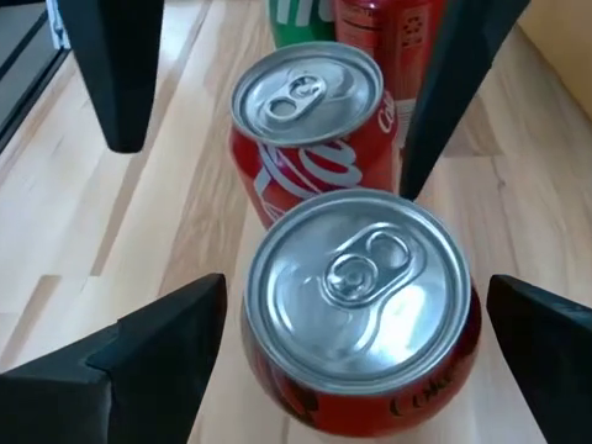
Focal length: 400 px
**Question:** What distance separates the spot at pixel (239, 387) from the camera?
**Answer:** about 20.8 centimeters

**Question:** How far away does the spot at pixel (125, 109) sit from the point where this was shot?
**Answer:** about 10.2 centimeters

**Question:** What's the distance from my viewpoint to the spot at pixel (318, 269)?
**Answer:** about 9.2 centimeters

